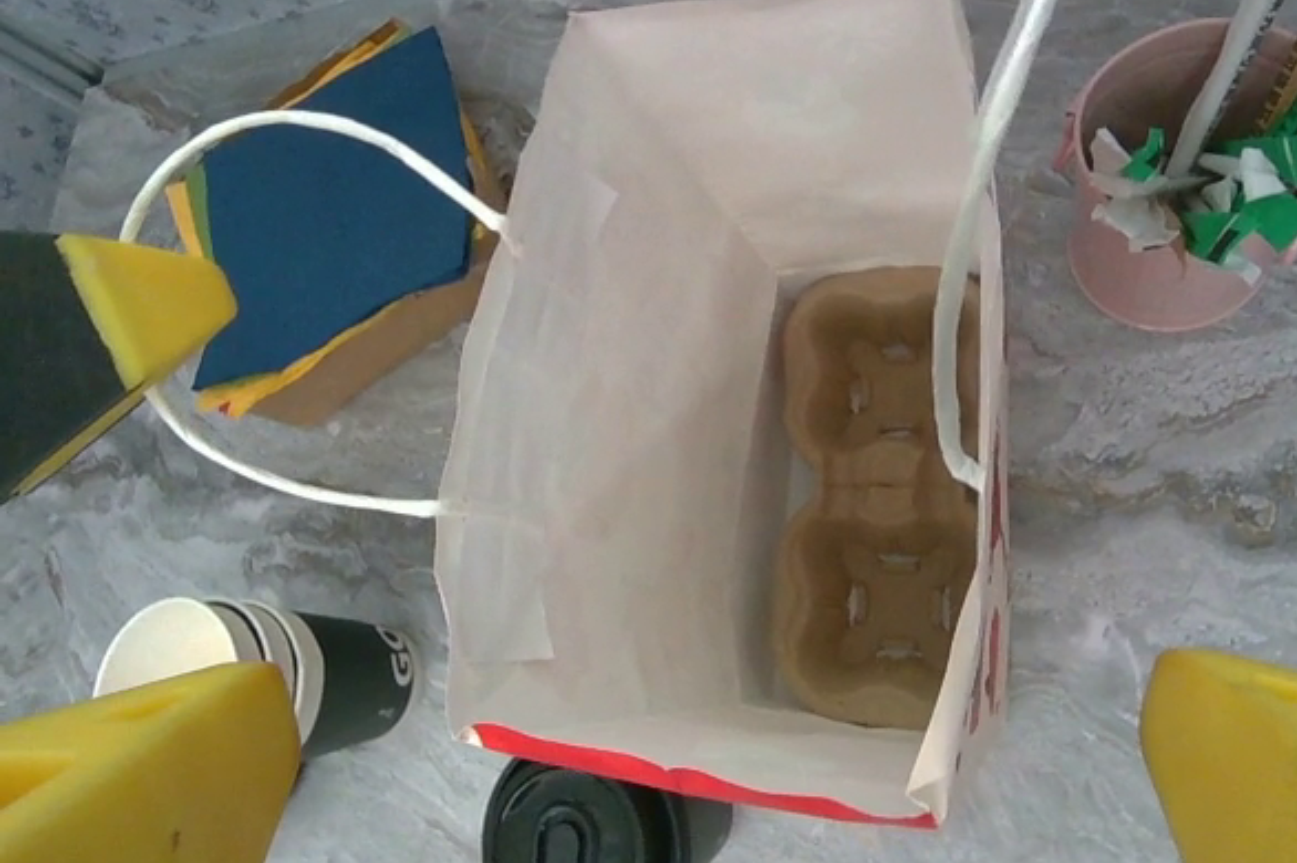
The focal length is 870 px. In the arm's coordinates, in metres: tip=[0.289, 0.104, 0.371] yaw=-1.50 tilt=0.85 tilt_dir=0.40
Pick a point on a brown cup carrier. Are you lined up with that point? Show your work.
Brown cup carrier: at (875, 507)
Spot straight below the gripper: (979, 682)
Error right in the image ≈ -0.037 m
Error up in the image ≈ 0.082 m
Image right, in the arm's axes = (cos(yaw), sin(yaw)) = (cos(-1.50), sin(-1.50)) = (0.071, -0.997)
Image up, in the arm's axes = (-sin(yaw), cos(yaw)) = (0.997, 0.071)
Move = error right × image right + error up × image up = -0.037 × (0.071, -0.997) + 0.082 × (0.997, 0.071) = (0.079, 0.043) m
Target = tip + move = (0.289, 0.104) + (0.079, 0.043) = (0.368, 0.147) m
Distance to move = √(0.079² + 0.043²) = 0.090 m
Lined up (within 0.02 m)? 0.090 ≥ 0.02, so no
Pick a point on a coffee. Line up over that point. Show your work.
Coffee: at (580, 848)
Spot straight below the gripper: (979, 682)
Error right in the image ≈ -0.143 m
Error up in the image ≈ -0.057 m
Image right, in the arm's axes = (cos(yaw), sin(yaw)) = (cos(-1.50), sin(-1.50)) = (0.071, -0.997)
Image up, in the arm's axes = (-sin(yaw), cos(yaw)) = (0.997, 0.071)
Move = error right × image right + error up × image up = -0.143 × (0.071, -0.997) + (-0.057) × (0.997, 0.071) = (-0.067, 0.139) m
Target = tip + move = (0.289, 0.104) + (-0.067, 0.139) = (0.222, 0.243) m
Distance to move = √((-0.067)² + 0.139²) = 0.154 m
Lined up before moving (within 0.02 m)? 0.154 ≥ 0.02, so no
